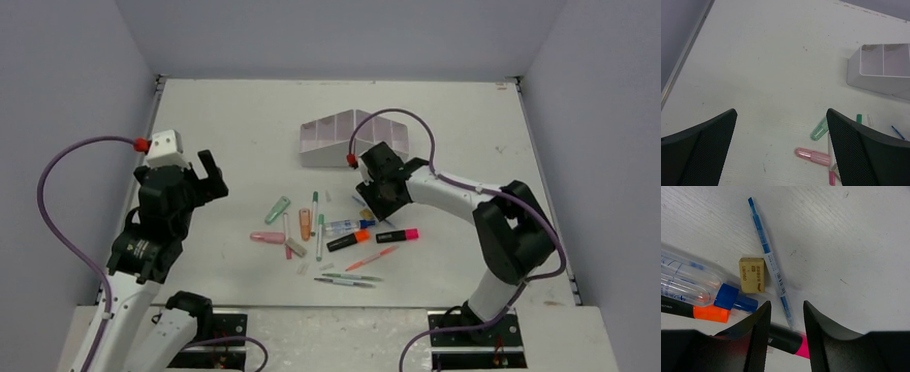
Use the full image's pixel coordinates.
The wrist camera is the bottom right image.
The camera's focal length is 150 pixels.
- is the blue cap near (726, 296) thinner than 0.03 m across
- Yes
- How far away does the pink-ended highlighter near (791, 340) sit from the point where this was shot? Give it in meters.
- 0.183 m
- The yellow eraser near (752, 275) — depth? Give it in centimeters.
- 14.0 cm
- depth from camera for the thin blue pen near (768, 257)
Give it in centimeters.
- 13.9 cm
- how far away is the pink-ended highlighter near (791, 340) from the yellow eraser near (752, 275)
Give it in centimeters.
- 9.6 cm
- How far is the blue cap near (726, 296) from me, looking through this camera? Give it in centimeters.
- 13.6 cm
